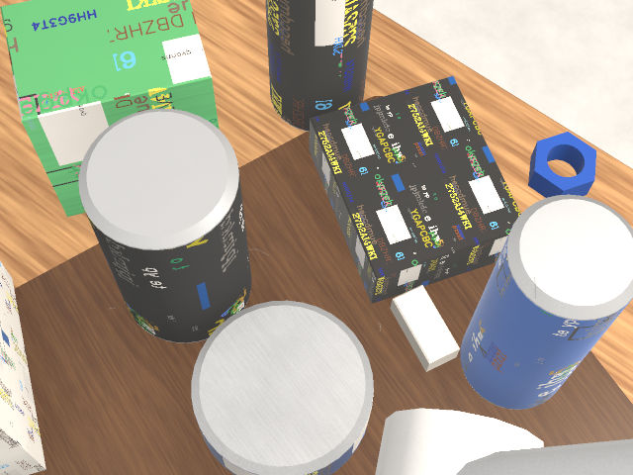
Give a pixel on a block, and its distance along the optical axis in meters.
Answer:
(424,328), 0.494 meters

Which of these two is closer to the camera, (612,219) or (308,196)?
(612,219)

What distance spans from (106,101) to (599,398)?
0.279 meters

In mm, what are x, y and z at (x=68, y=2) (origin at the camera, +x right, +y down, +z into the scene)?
(-118, -111, 473)

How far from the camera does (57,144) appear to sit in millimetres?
470

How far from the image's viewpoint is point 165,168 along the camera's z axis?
0.408 m

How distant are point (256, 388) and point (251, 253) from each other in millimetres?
91

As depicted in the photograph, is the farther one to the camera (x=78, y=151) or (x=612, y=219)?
(x=78, y=151)

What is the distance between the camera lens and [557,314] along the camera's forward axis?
375 millimetres

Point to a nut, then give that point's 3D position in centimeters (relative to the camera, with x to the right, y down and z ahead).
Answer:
[569,154], at (13.8, -4.5, 54.6)

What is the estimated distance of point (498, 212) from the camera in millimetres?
499

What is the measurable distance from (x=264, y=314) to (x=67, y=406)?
10.9cm

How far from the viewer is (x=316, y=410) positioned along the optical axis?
45.5 centimetres

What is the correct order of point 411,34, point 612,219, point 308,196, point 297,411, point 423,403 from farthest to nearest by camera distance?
point 411,34
point 308,196
point 423,403
point 297,411
point 612,219

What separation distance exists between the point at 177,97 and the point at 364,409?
16.8cm

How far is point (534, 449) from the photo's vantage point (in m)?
0.292

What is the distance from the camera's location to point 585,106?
5.519ft

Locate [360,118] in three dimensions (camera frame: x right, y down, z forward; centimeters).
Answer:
(2.3, -6.2, 52.2)

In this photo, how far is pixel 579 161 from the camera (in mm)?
542
